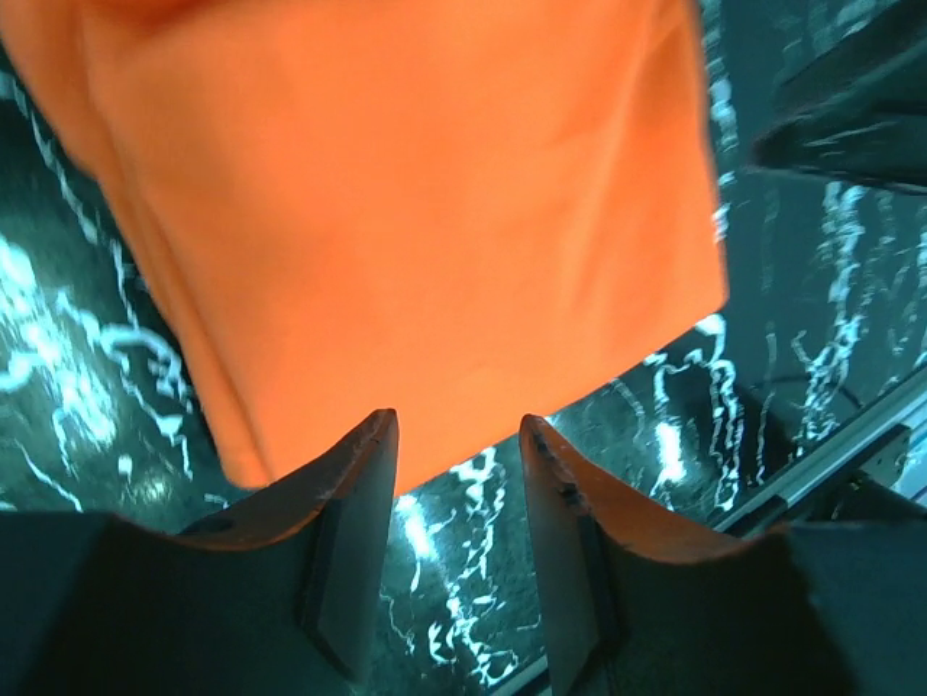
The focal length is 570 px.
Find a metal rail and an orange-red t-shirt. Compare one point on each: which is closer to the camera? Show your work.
Metal rail: at (848, 448), depth ≈ 50.2 cm
Orange-red t-shirt: at (419, 216), depth ≈ 19.2 cm
Comparison: 19.2 < 50.2
Answer: orange-red t-shirt
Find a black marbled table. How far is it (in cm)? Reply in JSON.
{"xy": [74, 364], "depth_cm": 18.5}
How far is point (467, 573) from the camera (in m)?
0.314
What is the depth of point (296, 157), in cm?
16.5
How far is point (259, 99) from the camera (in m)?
0.156
